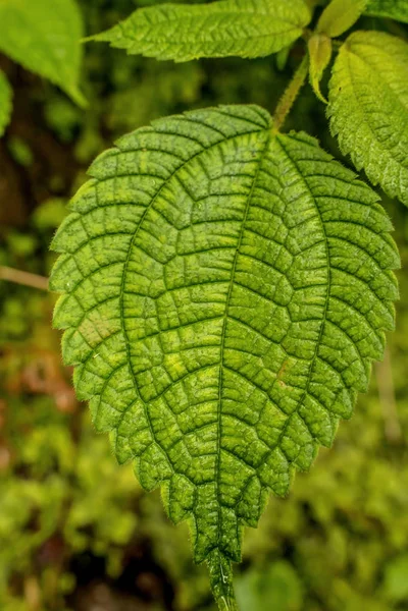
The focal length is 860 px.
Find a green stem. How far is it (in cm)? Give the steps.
Position in the image: (291, 94)
Edges: (273, 129), (308, 56)
Span in pixels = sqrt((308 - 273)^2 + (129 - 56)^2) = 81 px
Real span: about 1.8 cm
Distance = focal length * real span / span in pixels = 860 * 1.8 / 81 = 19.1 cm
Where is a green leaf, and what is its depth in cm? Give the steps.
Position in the image: (221, 310)
Edges: (221, 607), (225, 110)
Span in pixels = sqrt((225 - 221)^2 + (607 - 110)^2) = 497 px
Real span: about 9.8 cm
Distance = focal length * real span / span in pixels = 860 * 9.8 / 497 = 17.0 cm
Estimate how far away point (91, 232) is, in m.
0.172
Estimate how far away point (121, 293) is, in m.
0.171
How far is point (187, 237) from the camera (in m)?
0.174
